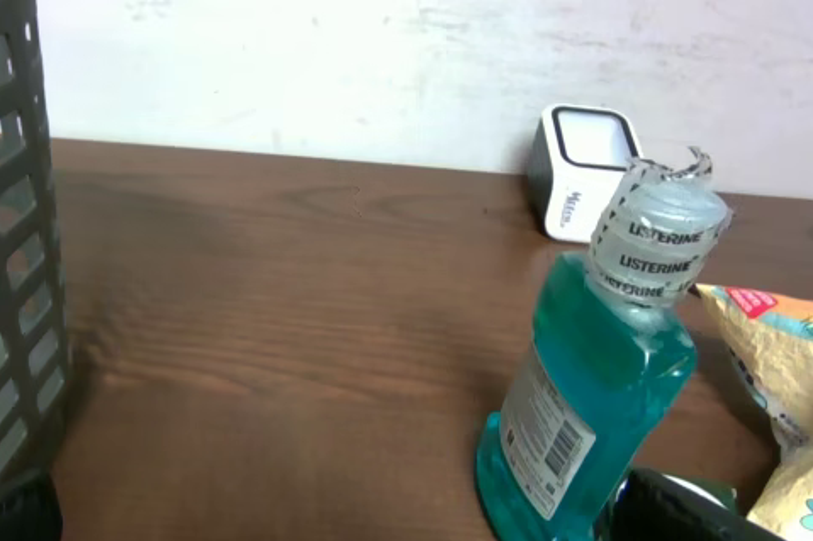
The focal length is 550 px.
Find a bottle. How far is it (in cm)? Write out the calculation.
Position in the image: (606, 367)
Endpoints: (534, 326), (678, 392)
Size in pixels = sqrt((678 - 534)^2 + (392 - 326)^2) = 158 px
True size: about 5.5 cm
Distance = focal length * true size / size in pixels = 550 * 5.5 / 158 = 19.1 cm
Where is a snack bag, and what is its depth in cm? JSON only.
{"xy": [803, 345], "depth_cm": 29.9}
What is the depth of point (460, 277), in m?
0.43
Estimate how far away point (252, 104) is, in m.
0.56
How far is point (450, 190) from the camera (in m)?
0.55
